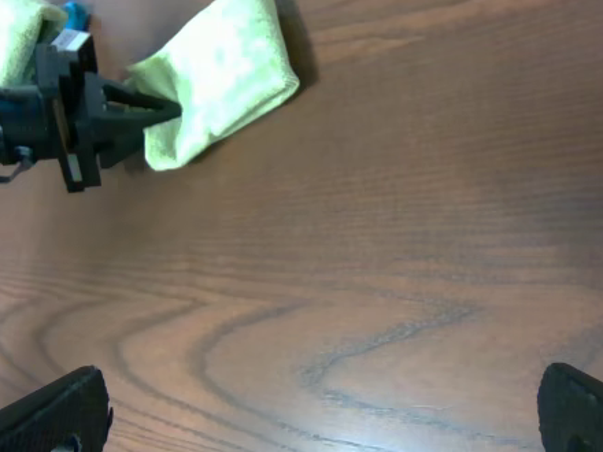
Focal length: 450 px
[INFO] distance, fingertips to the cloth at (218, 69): 31.5 cm
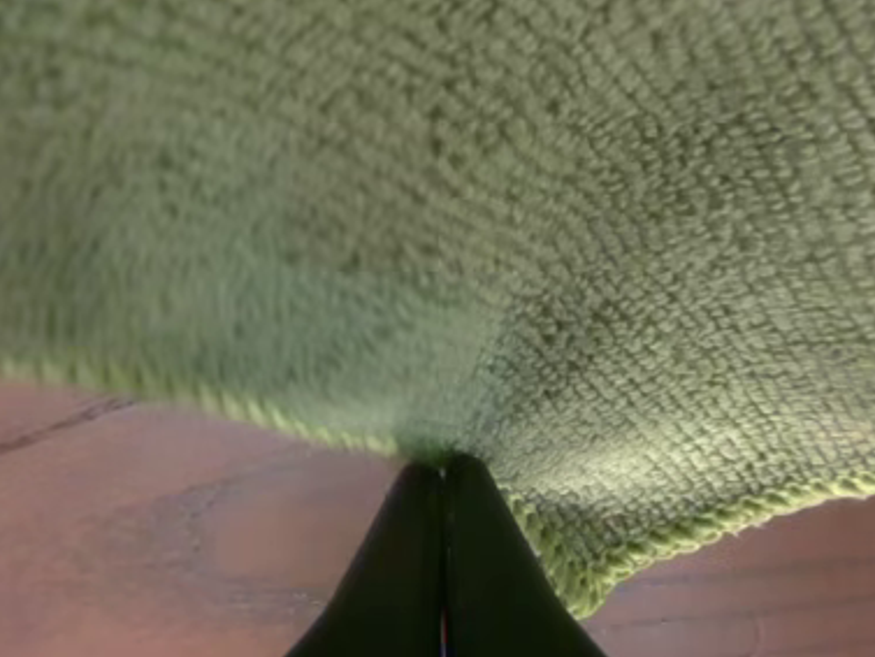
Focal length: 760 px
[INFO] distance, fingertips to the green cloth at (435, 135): 5.1 cm
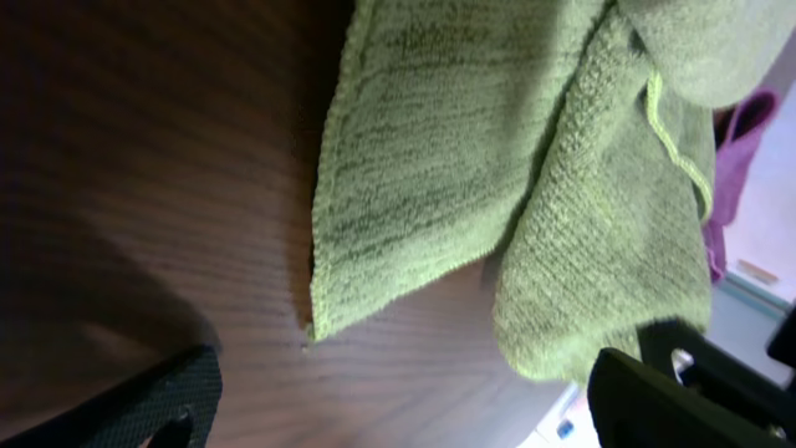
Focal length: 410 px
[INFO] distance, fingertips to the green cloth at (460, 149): 6.4 cm
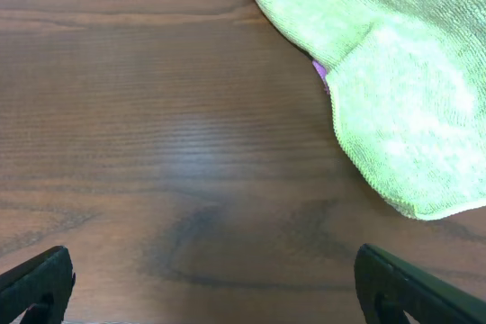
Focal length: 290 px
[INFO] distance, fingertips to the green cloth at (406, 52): 21.8 cm
